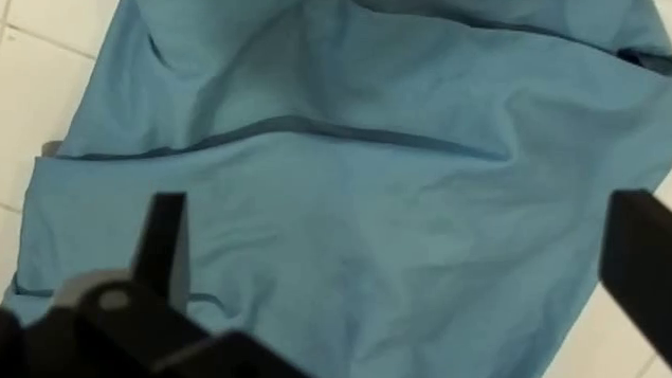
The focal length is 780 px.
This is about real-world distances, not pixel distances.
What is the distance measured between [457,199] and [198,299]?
170mm

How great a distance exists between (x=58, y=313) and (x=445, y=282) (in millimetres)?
339

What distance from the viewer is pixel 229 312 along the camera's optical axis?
1.564 feet

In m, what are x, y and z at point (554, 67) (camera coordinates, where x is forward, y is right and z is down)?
(0.387, 0.105, -0.060)

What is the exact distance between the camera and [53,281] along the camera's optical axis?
445 mm

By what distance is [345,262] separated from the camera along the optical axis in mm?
451

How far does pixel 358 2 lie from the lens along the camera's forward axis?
0.408 meters

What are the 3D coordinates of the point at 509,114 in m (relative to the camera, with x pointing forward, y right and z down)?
(0.379, 0.082, -0.036)

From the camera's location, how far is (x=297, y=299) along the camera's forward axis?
1.597ft

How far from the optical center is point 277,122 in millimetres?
423

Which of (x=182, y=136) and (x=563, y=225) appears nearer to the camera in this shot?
(x=182, y=136)

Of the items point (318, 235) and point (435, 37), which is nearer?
point (435, 37)

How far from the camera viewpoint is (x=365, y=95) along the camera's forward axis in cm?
39.9

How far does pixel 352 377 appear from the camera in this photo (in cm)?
47.6

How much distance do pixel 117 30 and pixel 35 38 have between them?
0.054m

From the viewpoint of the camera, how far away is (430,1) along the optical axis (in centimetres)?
40.9

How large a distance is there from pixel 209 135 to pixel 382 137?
9.5 cm

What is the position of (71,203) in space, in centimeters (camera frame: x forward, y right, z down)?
(42.8, -15.0, 0.9)

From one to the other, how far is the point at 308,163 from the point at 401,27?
3.35 inches

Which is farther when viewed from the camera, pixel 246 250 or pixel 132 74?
pixel 246 250

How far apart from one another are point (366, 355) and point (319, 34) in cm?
18.8
